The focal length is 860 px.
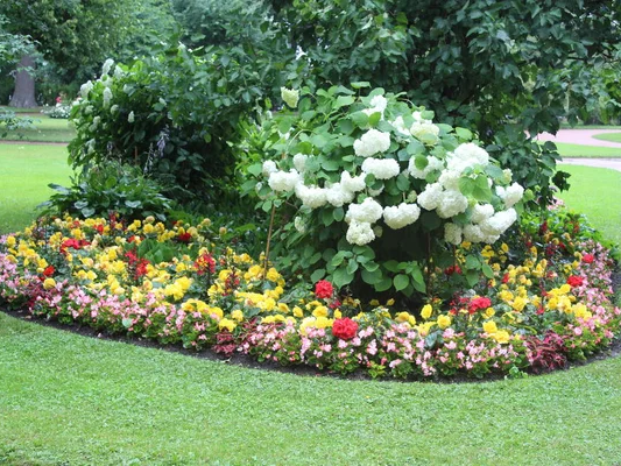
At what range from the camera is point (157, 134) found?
359 inches

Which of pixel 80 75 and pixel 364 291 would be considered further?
pixel 80 75

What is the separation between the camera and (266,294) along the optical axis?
5374 millimetres

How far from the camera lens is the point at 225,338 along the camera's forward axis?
16.1 ft

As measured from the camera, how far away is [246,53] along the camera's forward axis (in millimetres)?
7296

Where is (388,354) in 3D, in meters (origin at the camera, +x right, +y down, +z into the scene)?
(0.42, 0.66, 4.67)

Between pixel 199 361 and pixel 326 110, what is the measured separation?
1.93 metres

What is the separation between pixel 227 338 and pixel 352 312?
2.63ft

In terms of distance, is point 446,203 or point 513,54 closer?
point 446,203

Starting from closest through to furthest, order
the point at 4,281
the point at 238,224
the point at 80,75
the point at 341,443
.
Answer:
the point at 341,443 < the point at 4,281 < the point at 238,224 < the point at 80,75

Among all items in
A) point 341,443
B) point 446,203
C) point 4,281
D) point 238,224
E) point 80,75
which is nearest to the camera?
point 341,443

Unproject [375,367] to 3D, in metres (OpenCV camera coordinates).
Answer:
(0.35, 0.72, 4.59)

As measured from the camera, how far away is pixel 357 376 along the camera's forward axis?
4.59m

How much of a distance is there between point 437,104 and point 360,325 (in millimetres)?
2679

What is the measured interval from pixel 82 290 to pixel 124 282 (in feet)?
1.00

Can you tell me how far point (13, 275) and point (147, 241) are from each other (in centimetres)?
108

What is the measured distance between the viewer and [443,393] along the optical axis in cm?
429

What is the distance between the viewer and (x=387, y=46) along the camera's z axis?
6.17m

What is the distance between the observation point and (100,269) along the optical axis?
19.6ft

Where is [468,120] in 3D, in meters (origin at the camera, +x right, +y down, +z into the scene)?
(1.24, -0.88, 6.72)

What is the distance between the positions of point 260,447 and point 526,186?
145 inches

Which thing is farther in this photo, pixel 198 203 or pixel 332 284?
pixel 198 203

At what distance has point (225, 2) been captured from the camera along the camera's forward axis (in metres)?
31.0
